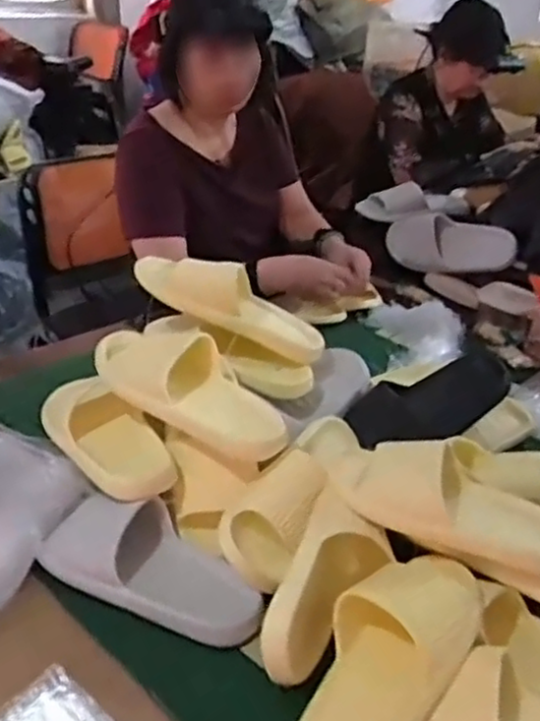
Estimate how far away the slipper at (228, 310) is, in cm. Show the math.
Opposite edges: (137, 260), (324, 342)
True size parallel to the image plane ≈ 26.7 cm
Size in pixels = sqrt((324 - 137)^2 + (342 - 260)^2) = 204 px
Focal length ≈ 720 px
Depth = focal length * true size / size in pixels = 720 * 26.7 / 204 = 94.2 cm
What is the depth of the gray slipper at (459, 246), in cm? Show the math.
Opposite edges: (385, 241), (517, 245)
True size parallel to the image plane ≈ 29.6 cm
Size in pixels = sqrt((517 - 385)^2 + (245 - 241)^2) = 132 px
Depth = focal length * true size / size in pixels = 720 * 29.6 / 132 = 161.5 cm
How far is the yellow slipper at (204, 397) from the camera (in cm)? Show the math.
Opposite edges: (104, 337), (289, 439)
True size parallel to the image plane ≈ 23.8 cm
Size in pixels = sqrt((289 - 104)^2 + (439 - 337)^2) = 211 px
Depth = focal length * true size / size in pixels = 720 * 23.8 / 211 = 81.2 cm
